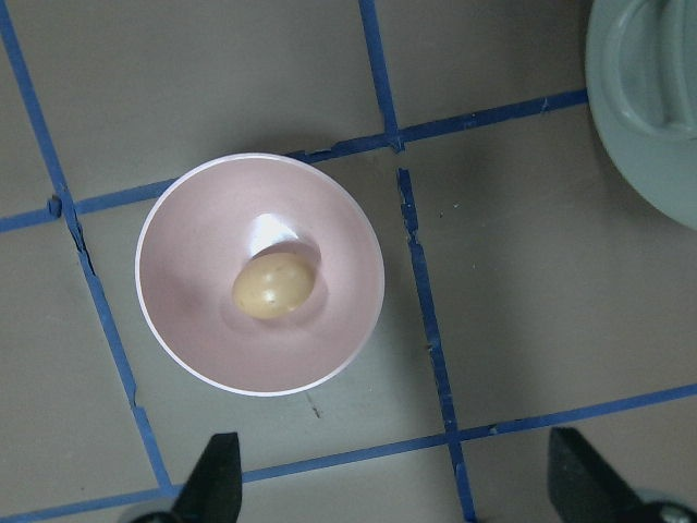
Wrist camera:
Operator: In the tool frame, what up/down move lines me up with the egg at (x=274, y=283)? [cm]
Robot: Go 2.6 cm up.
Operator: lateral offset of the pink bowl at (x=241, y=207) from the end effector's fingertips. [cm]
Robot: 8.0 cm left.
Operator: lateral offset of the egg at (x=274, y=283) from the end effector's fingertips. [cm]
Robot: 6.3 cm left.
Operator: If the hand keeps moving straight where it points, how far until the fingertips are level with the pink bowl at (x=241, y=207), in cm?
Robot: 15.5 cm from the fingertips.
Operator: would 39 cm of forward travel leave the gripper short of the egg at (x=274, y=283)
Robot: no
